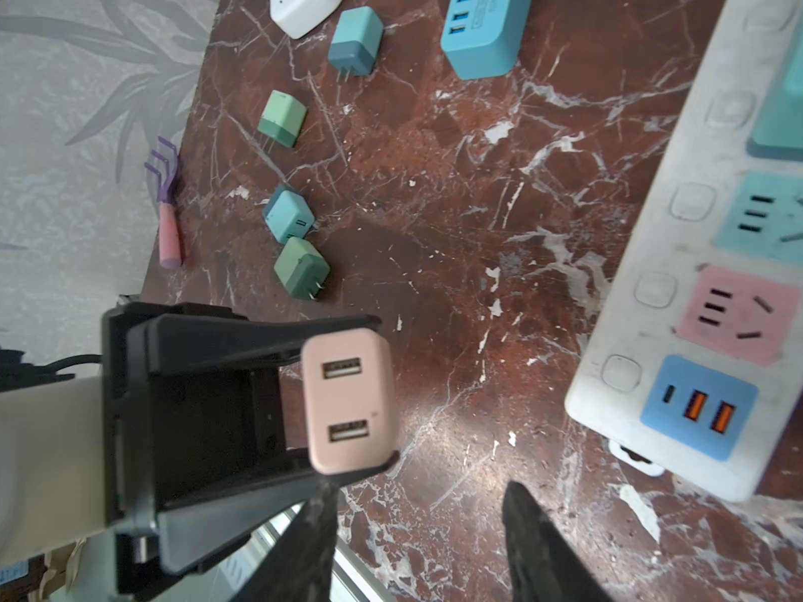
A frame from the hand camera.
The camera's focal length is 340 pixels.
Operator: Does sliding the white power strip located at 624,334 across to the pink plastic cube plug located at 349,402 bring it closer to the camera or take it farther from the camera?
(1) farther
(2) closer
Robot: (2) closer
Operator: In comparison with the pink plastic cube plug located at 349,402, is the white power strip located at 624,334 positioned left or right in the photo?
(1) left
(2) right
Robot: (2) right
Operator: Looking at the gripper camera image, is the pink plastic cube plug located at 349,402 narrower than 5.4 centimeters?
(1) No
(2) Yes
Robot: (2) Yes
